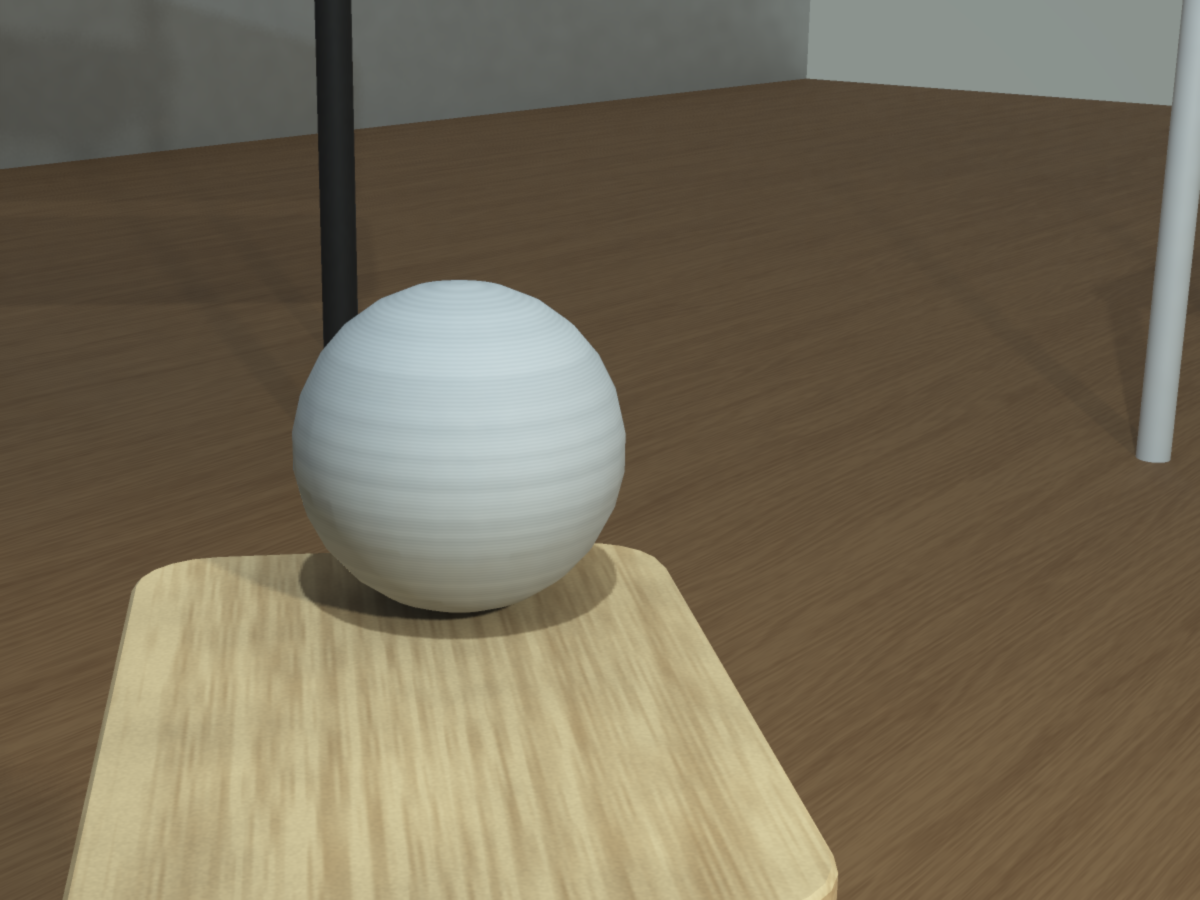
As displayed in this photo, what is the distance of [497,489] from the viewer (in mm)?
336

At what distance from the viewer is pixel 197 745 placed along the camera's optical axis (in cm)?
31.0

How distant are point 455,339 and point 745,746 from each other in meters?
0.093

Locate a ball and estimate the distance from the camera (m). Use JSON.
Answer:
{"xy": [458, 446], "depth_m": 0.334}

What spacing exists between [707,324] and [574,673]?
167.2 cm

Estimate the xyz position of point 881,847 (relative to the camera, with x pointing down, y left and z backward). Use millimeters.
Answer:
(191, -135, -876)

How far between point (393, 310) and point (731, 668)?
758 mm

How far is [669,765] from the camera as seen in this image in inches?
12.02

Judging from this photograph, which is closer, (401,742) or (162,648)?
(401,742)

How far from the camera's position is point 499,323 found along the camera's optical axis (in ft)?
1.131

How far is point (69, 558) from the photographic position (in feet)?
4.088

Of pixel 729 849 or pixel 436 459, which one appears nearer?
pixel 729 849

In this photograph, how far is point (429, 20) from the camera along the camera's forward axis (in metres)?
3.871

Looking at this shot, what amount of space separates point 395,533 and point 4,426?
51.53 inches

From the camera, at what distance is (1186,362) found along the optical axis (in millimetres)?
1863

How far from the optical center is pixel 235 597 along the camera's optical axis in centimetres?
37.7

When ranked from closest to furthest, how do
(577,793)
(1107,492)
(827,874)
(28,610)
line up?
1. (827,874)
2. (577,793)
3. (28,610)
4. (1107,492)

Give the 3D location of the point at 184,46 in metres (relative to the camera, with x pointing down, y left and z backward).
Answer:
(-0.744, 0.766, -3.359)
